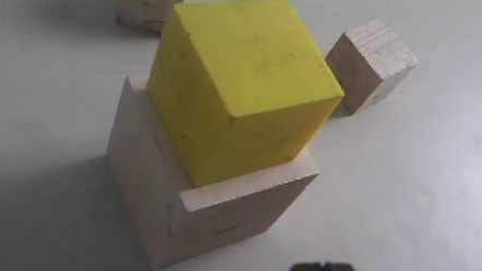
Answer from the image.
Not the length, the width: how wide is the yellow cube at [243, 87]?
8.0 centimetres
Which object has the greater depth, the smallest pale cube at [369, 60] or the half-hidden pale cube at [183, 221]?
the smallest pale cube
